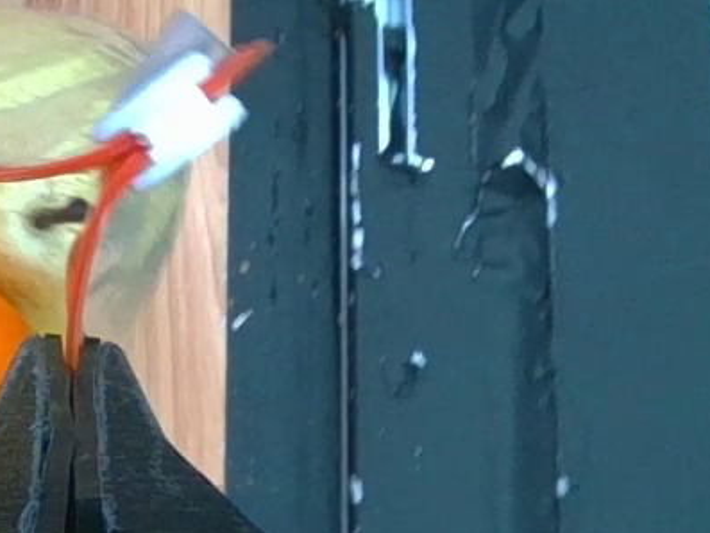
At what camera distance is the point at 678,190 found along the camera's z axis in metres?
0.396

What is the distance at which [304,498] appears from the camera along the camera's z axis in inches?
14.60

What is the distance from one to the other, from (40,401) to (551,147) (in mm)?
296

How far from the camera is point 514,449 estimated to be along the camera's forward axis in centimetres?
37.7

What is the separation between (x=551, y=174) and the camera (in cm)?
39.1

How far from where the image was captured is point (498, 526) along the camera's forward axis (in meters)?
0.374

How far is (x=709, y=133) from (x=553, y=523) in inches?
5.21

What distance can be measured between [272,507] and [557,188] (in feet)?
0.442

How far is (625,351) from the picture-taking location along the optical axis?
1.265 feet

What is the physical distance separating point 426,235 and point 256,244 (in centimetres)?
5.4

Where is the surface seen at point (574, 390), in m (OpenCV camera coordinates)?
(0.064, 0.038, 0.382)

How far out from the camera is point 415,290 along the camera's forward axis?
1.252 feet

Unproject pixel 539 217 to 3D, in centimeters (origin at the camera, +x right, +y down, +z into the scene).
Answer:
(5.5, -1.6, 38.9)

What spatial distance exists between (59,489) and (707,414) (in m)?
0.319

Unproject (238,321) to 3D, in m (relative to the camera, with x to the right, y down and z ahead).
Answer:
(-0.038, 0.017, 0.375)

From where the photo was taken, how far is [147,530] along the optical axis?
0.086 meters

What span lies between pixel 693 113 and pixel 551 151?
1.81 inches

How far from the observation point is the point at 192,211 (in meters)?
0.377
